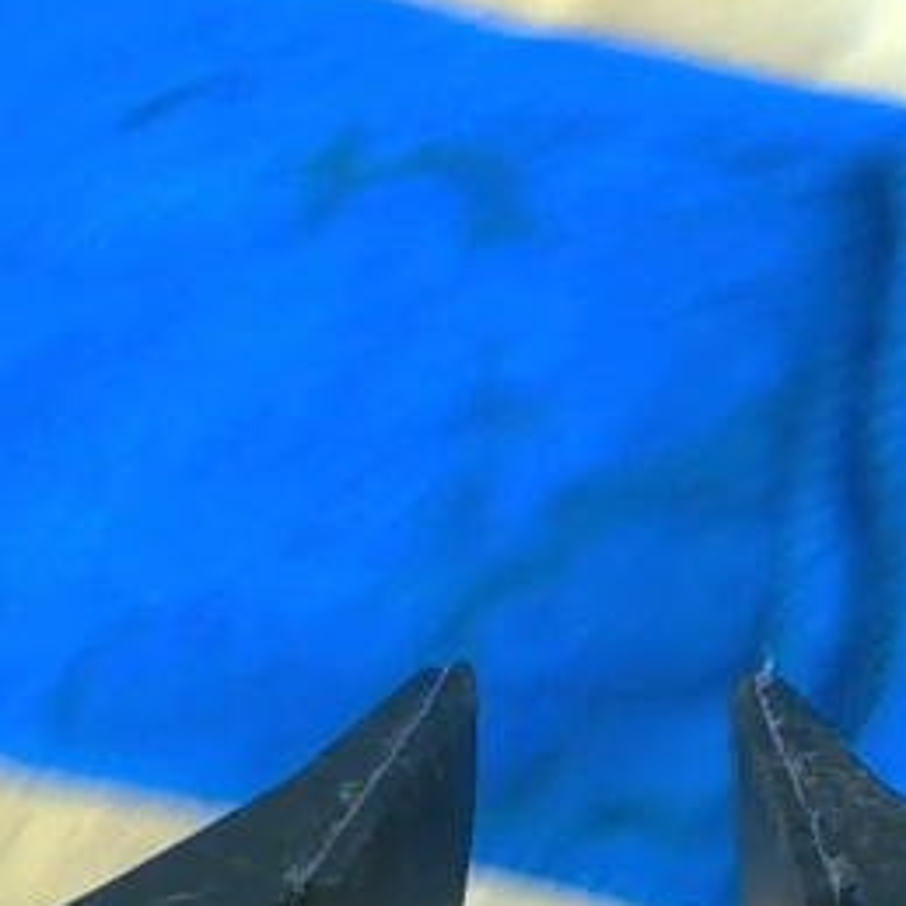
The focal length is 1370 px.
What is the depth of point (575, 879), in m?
0.217
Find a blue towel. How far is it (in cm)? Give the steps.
Location: (89, 355)
Edges: (529, 874), (701, 70)
Size in pixels = √((701 - 529)² + (874 - 70)²) = 822 px
Real size ≈ 12.4 cm
Distance from the camera = focal length × real size / size in pixels = 1370 × 12.4 / 822 = 20.7 cm
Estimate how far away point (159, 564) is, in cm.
21.3
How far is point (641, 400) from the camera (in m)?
0.201
